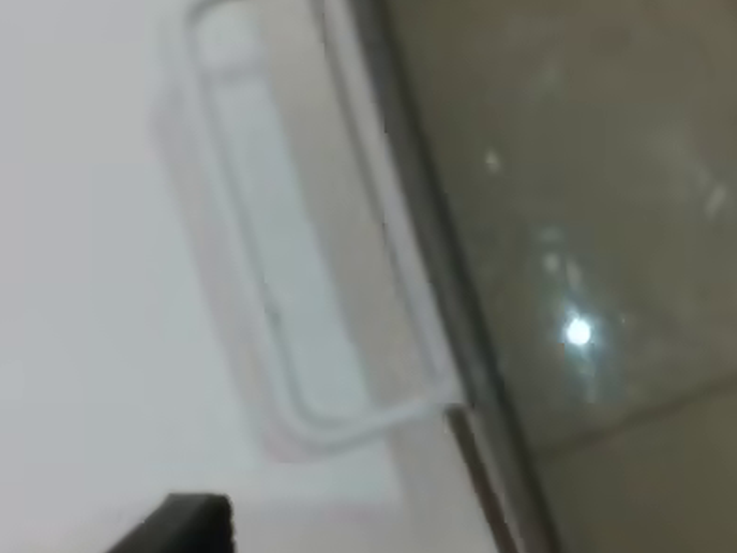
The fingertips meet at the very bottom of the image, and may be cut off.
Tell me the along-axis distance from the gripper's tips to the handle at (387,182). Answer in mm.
164 mm
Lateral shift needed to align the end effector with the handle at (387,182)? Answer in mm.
32 mm left
